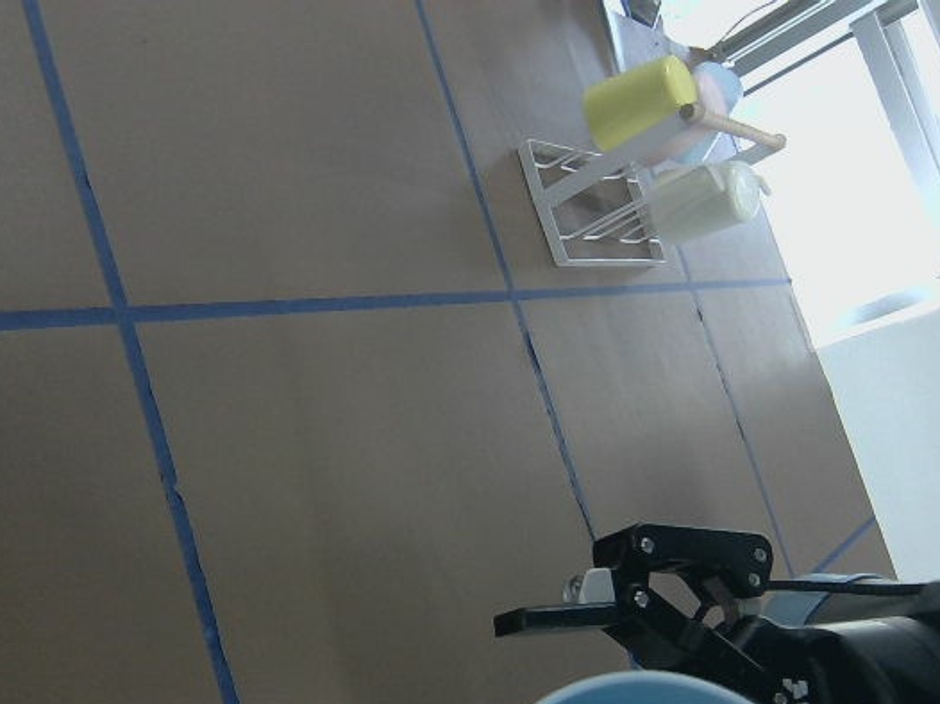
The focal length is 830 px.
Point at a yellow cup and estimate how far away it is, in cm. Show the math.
Position in the image: (642, 97)
Opposite edges: (625, 72), (652, 126)
Span in the image = √((652 - 625)² + (126 - 72)²) = 60 px
Actual span ≈ 5.8 cm
Distance = focal length · actual span / span in the image = 830 · 5.8 / 60 = 80.2 cm
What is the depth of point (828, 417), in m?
1.283
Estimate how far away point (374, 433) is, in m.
0.585
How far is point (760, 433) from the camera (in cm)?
107.6
